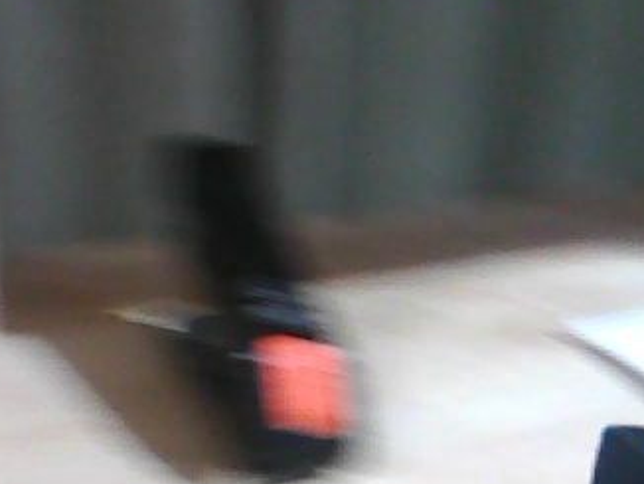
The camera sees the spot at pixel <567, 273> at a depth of 49.9 centimeters.
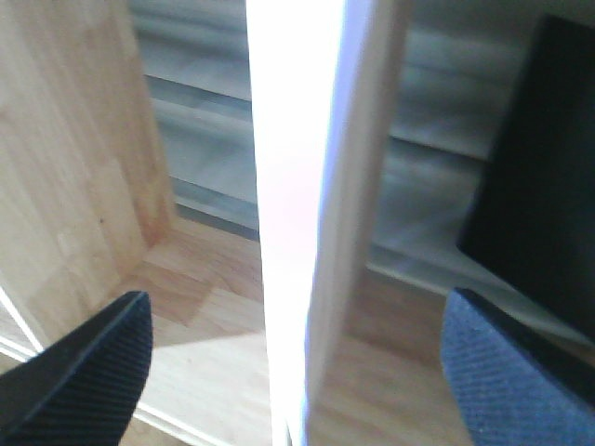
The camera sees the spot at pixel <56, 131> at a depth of 50.5 centimeters.
